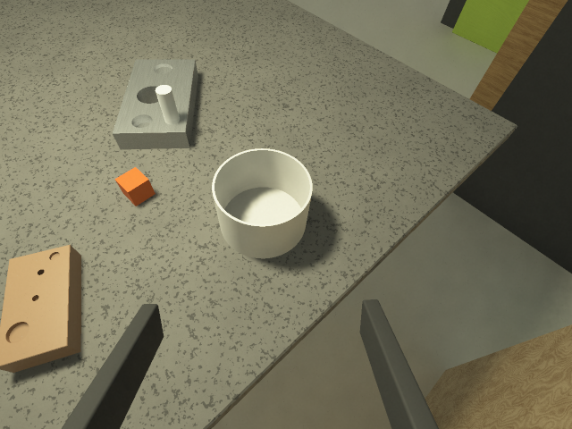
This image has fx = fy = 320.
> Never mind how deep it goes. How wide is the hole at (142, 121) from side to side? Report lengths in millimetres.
27 millimetres.
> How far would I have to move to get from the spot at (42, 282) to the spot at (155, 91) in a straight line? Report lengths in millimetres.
315 millimetres.
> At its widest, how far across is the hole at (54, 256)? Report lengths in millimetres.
10 millimetres.
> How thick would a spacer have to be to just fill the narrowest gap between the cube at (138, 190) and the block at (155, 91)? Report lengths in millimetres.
60 millimetres.
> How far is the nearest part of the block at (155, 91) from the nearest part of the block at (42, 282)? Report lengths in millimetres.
165 millimetres.
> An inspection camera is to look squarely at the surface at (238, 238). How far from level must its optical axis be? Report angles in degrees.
0 deg.
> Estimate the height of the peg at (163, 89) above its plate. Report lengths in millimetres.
48 millimetres.
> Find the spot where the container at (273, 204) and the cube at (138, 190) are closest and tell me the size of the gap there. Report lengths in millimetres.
91 millimetres.
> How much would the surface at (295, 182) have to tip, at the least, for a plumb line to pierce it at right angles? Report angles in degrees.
90 deg.
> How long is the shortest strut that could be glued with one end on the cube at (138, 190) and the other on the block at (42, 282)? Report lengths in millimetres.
80 millimetres.
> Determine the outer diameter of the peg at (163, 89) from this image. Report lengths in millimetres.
20 millimetres.
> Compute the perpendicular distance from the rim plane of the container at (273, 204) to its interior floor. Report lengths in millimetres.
67 millimetres.
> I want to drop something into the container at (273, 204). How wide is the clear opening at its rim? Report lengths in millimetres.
100 millimetres.
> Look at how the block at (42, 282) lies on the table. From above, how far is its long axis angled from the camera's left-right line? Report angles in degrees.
71 deg.
